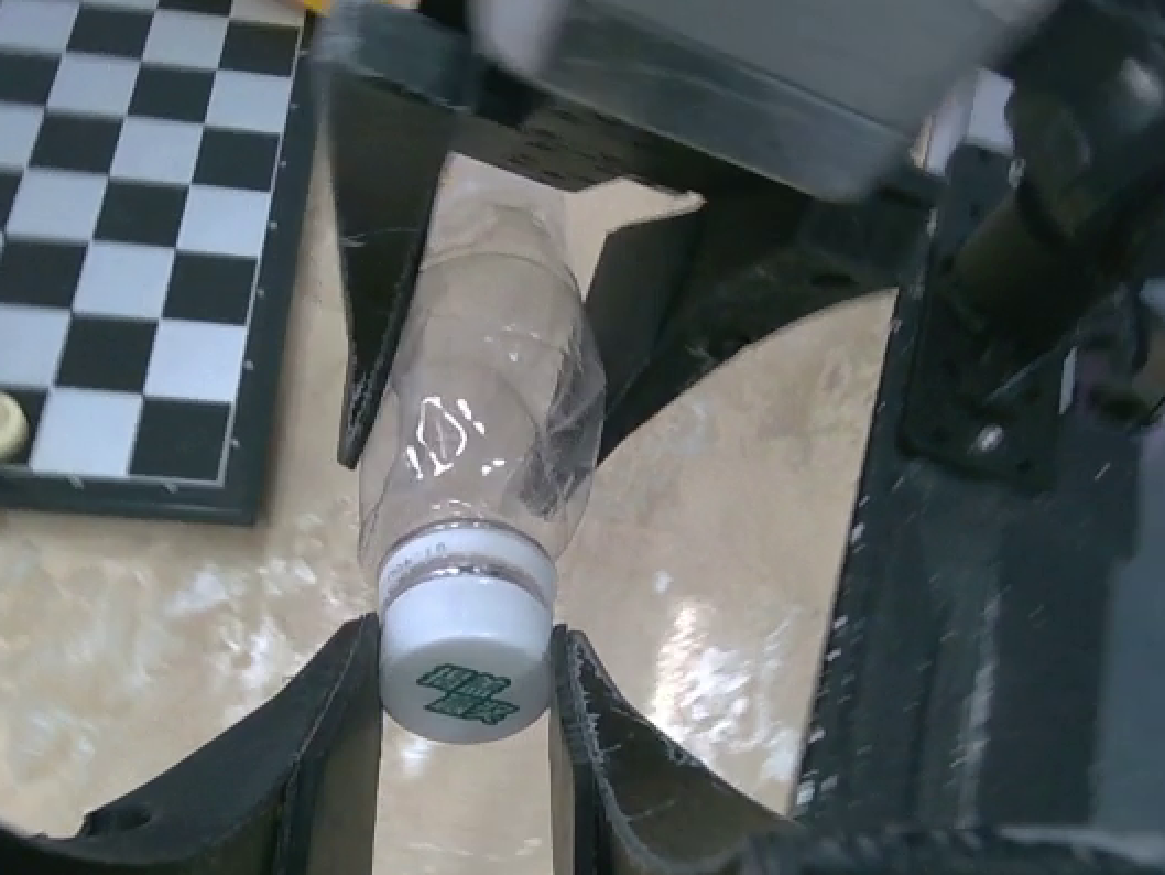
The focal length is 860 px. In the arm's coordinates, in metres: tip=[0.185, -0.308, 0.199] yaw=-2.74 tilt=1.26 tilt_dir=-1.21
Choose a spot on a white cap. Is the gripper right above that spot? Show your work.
White cap: at (465, 675)
Spot straight below the gripper: (464, 642)
Offset right in the picture ≈ 0.000 m
Offset up in the picture ≈ -0.009 m
Picture right, in the arm's axes = (cos(yaw), sin(yaw)) = (cos(-2.74), sin(-2.74)) = (-0.920, -0.391)
Picture up, in the arm's axes = (-sin(yaw), cos(yaw)) = (0.391, -0.920)
Move = offset right × picture right + offset up × picture up = 0.000 × (-0.920, -0.391) + (-0.009) × (0.391, -0.920) = (-0.004, 0.008) m
New position = tip + move = (0.185, -0.308) + (-0.004, 0.008) = (0.181, -0.300) m
Distance to move = √((-0.004)² + 0.008²) = 0.009 m
Lined up (within 0.02 m)? 0.009 < 0.02, so yes
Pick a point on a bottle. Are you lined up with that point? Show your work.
Bottle: at (485, 437)
Spot straight below the gripper: (464, 642)
Offset right in the picture ≈ 0.002 m
Offset up in the picture ≈ 0.036 m
Picture right, in the arm's axes = (cos(yaw), sin(yaw)) = (cos(-2.74), sin(-2.74)) = (-0.920, -0.391)
Picture up, in the arm's axes = (-sin(yaw), cos(yaw)) = (0.391, -0.920)
Move = offset right × picture right + offset up × picture up = 0.002 × (-0.920, -0.391) + 0.036 × (0.391, -0.920) = (0.012, -0.034) m
New position = tip + move = (0.185, -0.308) + (0.012, -0.034) = (0.197, -0.342) m
Distance to move = √(0.012² + (-0.034)²) = 0.036 m
Lined up (within 0.02 m)? 0.036 ≥ 0.02, so no
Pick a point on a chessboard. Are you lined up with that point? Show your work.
Chessboard: at (60, 190)
Spot straight below the gripper: (464, 642)
Offset right in the picture ≈ -0.169 m
Offset up in the picture ≈ 0.237 m
Picture right, in the arm's axes = (cos(yaw), sin(yaw)) = (cos(-2.74), sin(-2.74)) = (-0.920, -0.391)
Picture up, in the arm's axes = (-sin(yaw), cos(yaw)) = (0.391, -0.920)
Move = offset right × picture right + offset up × picture up = -0.169 × (-0.920, -0.391) + 0.237 × (0.391, -0.920) = (0.248, -0.152) m
New position = tip + move = (0.185, -0.308) + (0.248, -0.152) = (0.433, -0.460) m
Distance to move = √(0.248² + (-0.152)²) = 0.291 m
Lined up (within 0.02 m)? 0.291 ≥ 0.02, so no
